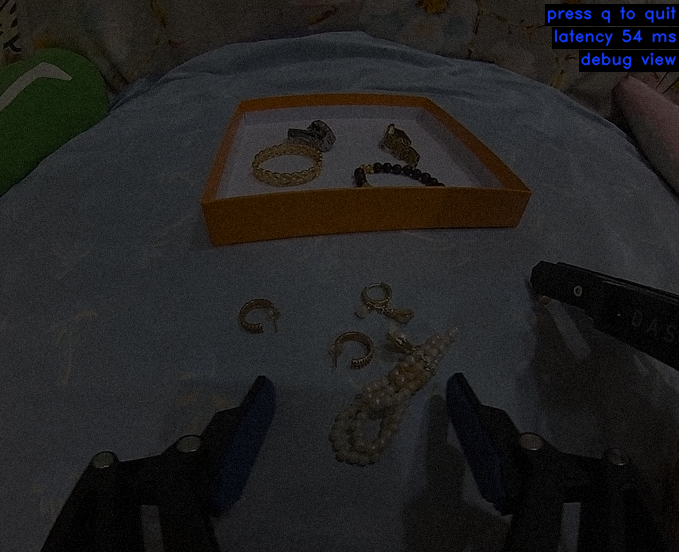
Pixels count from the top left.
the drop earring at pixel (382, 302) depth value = 15.2 centimetres
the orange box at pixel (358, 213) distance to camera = 17.9 centimetres
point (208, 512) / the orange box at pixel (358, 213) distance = 15.9 centimetres
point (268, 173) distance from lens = 22.3 centimetres
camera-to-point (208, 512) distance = 5.5 centimetres
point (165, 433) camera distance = 10.6 centimetres
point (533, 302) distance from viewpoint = 15.7 centimetres
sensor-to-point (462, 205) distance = 18.5 centimetres
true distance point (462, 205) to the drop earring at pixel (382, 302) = 8.5 centimetres
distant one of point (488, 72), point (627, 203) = point (488, 72)
